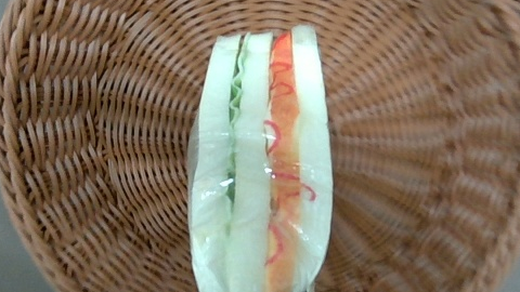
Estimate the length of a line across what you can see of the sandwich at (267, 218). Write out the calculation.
Actual size ≈ 4.8 cm
Endpoints: (189, 218), (330, 218)
Apparent size = 330 - 189 = 141 px
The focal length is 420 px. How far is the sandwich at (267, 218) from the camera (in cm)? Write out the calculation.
Distance = focal length · actual size / apparent size = 420 · 4.8 / 141 = 14.3 cm
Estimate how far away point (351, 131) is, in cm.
25.6
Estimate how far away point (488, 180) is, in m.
0.235
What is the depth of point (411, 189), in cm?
26.3
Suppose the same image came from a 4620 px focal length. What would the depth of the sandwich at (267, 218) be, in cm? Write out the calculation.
Distance = focal length · actual size / apparent size = 4620 · 4.8 / 141 = 157.3 cm
